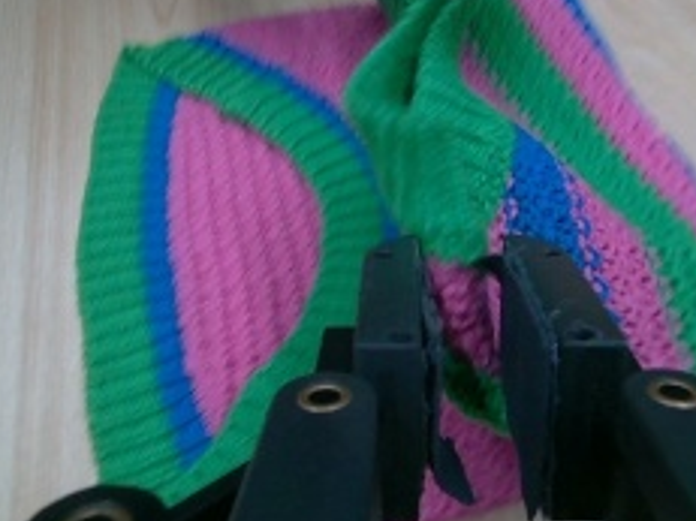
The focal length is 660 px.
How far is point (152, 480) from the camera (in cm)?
14.1
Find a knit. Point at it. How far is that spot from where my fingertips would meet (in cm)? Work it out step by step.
Where the fingertips would meet: at (460, 281), depth ≈ 11.2 cm
Knit: at (429, 115), depth ≈ 14.0 cm
Forward = object depth - fingertip depth = 14.0 - 11.2 = 2.8 cm
Right of the fingertips ≈ -0.4 cm
Down from the fingertips ≈ -3.4 cm
Distance = sqrt(forward^2 + right^2 + down^2) = sqrt(2.8^2 + (-0.4)^2 + (-3.4)^2) = 4.4 cm
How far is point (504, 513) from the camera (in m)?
0.137
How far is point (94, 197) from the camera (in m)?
0.184
